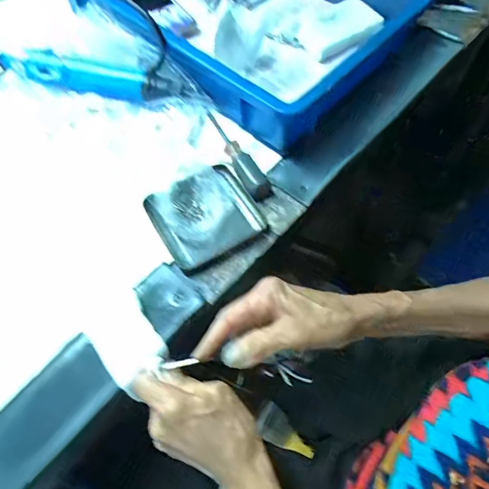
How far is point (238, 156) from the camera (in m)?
0.41
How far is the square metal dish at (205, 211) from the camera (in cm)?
38.8
